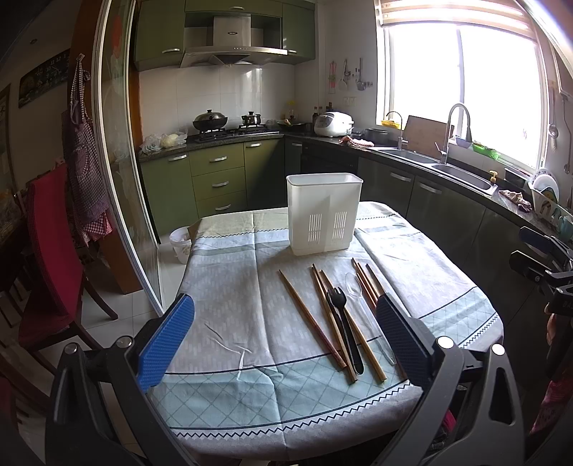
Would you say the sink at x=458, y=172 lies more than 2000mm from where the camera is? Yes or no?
no

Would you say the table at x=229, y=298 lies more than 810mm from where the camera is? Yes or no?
no

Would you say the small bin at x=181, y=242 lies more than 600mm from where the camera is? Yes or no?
yes

